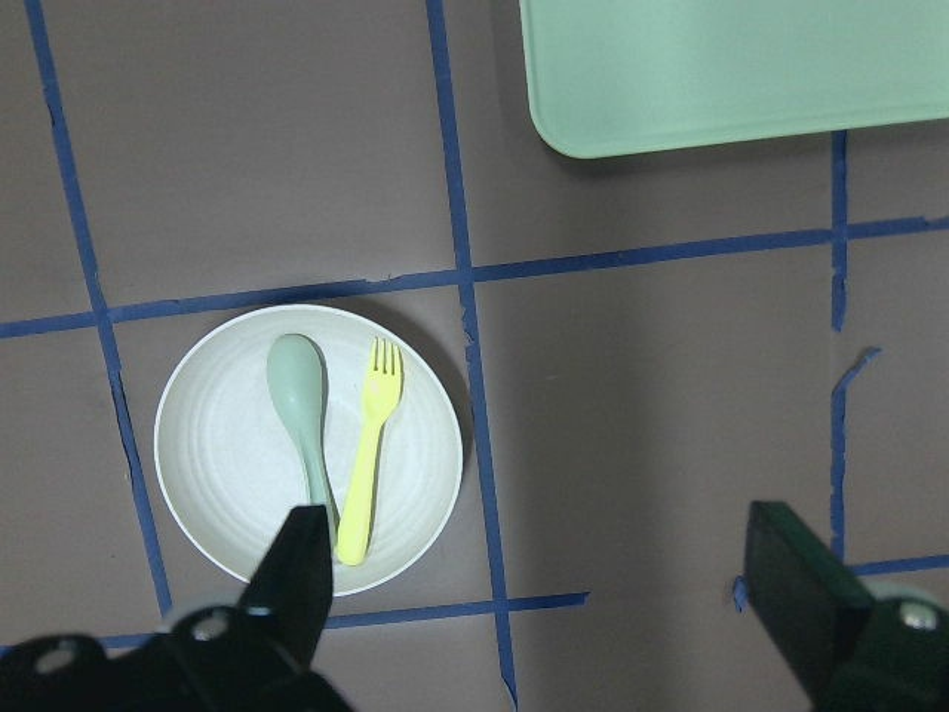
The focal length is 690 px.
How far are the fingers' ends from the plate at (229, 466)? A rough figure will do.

14 inches

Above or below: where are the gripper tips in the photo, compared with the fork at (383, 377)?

below

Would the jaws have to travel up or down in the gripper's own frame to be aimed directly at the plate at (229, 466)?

down

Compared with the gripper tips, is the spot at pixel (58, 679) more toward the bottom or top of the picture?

bottom

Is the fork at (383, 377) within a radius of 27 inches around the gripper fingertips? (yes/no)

yes

